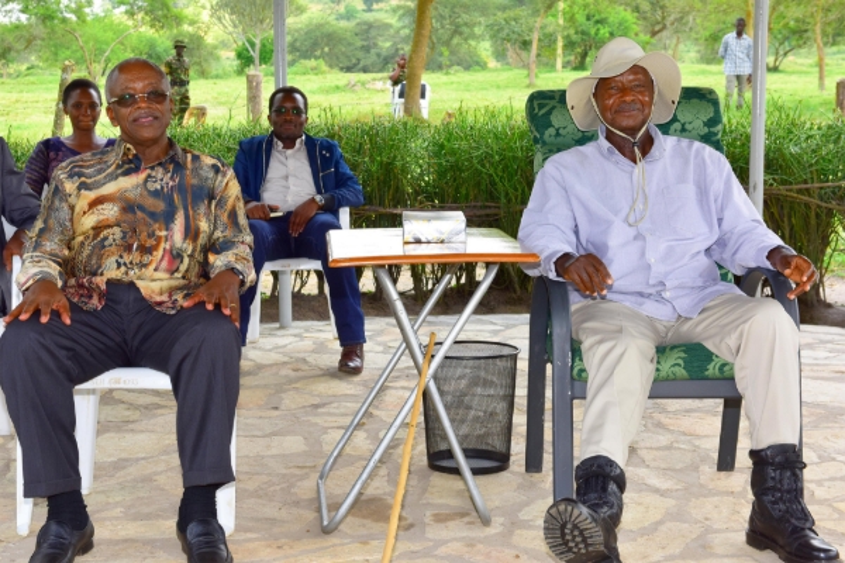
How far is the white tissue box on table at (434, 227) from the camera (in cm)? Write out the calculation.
Opposite edges: (402, 227), (466, 227)
Actual size ≈ 18.1 cm
Size in pixels = 466 - 402 = 64 px
Focal length ≈ 1110 px
Distance = focal length · actual size / size in pixels = 1110 · 18.1 / 64 = 313.9 cm
